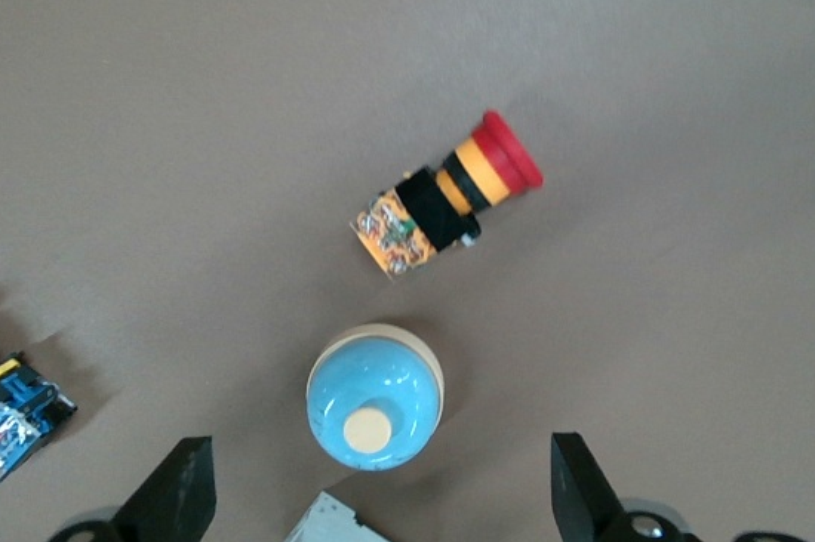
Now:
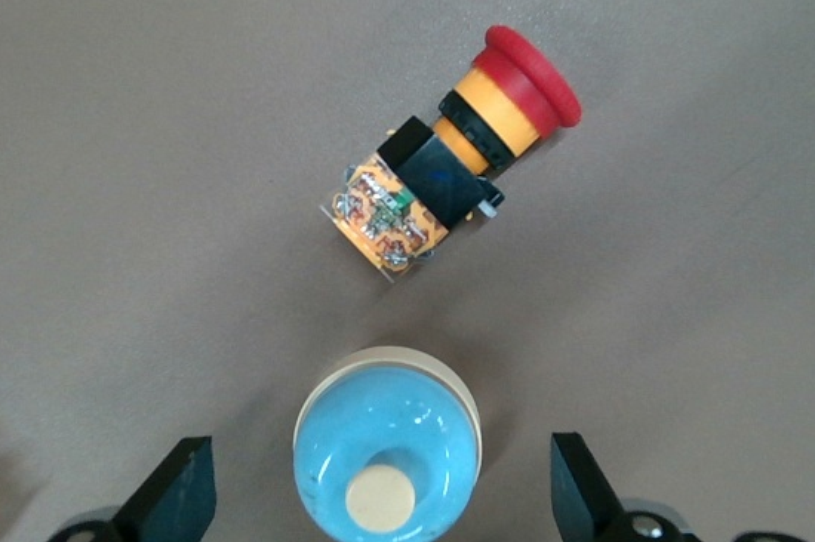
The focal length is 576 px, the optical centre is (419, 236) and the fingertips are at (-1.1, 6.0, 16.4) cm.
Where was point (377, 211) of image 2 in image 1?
[389, 231]
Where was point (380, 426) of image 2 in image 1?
[372, 382]
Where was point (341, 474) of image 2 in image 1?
[341, 411]
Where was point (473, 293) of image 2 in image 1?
[451, 294]
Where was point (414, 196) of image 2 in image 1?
[416, 225]
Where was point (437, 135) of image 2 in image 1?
[438, 184]
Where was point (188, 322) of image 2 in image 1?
[239, 287]
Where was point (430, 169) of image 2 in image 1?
[430, 208]
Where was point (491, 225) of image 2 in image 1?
[469, 251]
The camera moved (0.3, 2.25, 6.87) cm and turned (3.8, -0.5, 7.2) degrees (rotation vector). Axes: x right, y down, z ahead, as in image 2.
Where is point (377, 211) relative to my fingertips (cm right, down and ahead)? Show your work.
Match in image 1: (389, 231)
Lens distortion: small
With the camera's turn undone = (389, 231) rotated by (-3.8, 0.5, -7.2) degrees = (396, 273)
Disparity in y = 273 - 211 = 62 px
Pixels from centre = 273 - 236 = 37 px
Depth = (focal length * move down - pixels from centre * move ahead) / disparity = (576 * 2.25 - 37 * 6.87) / 62 = (1296 - 254.19) / 62 = 1041.81 / 62 = 16.8 cm
Right of the camera = (x - centre x) * depth / focal length = (377 - 419) * 16.8 / 576 = -1.2 cm
Down from the camera = (y - centre y) * depth / focal length = (211 - 236) * 16.8 / 576 = -0.7 cm
Offset = (right, down, depth) - fingertips = (-1.2, -0.7, 16.8) - (-1.1, 6.0, 16.4) = (-0.1, -6.7, 0.4) cm
Between the fingers? no
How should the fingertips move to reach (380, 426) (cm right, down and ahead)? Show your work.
Match in image 1: (372, 382)
Lens distortion: small, but the shift is too small to rely on once the turn is undone
Depth ~ 17.2 cm
Right of the camera = (x - centre x) * depth / focal length = (380 - 419) * 17.2 / 576 = -1.2 cm
Down from the camera = (y - centre y) * depth / focal length = (426 - 236) * 17.2 / 576 = 5.7 cm
Offset = (right, down, depth) - fingertips = (-1.2, 5.7, 17.2) - (-1.1, 6.0, 16.4) = (-0.1, -0.3, 0.8) cm
Between the fingers? maybe
